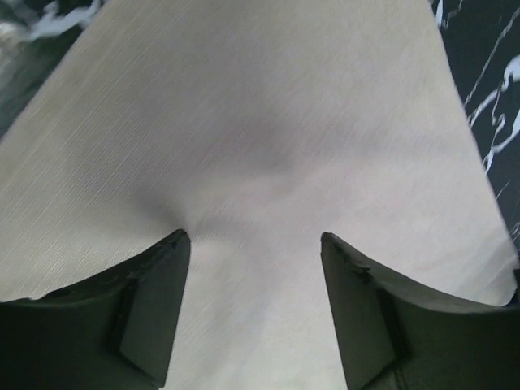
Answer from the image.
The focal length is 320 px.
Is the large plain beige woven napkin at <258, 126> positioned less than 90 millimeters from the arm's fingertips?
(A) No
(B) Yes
(B)
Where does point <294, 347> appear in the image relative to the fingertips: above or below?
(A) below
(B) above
(A)
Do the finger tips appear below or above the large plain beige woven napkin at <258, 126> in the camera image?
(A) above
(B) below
(B)
